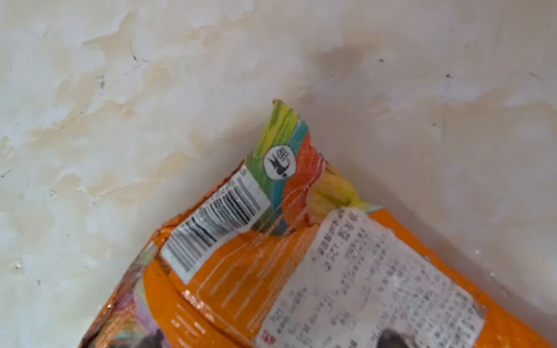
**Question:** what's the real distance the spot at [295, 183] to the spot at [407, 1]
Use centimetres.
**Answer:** 7.8

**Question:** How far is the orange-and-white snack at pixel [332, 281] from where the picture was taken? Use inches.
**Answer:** 5.2

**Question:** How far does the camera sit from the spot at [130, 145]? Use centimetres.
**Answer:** 17.3

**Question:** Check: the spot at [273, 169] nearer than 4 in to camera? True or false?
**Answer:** false

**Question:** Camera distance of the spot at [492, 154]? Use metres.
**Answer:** 0.151

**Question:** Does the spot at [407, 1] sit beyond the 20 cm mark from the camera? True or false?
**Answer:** false

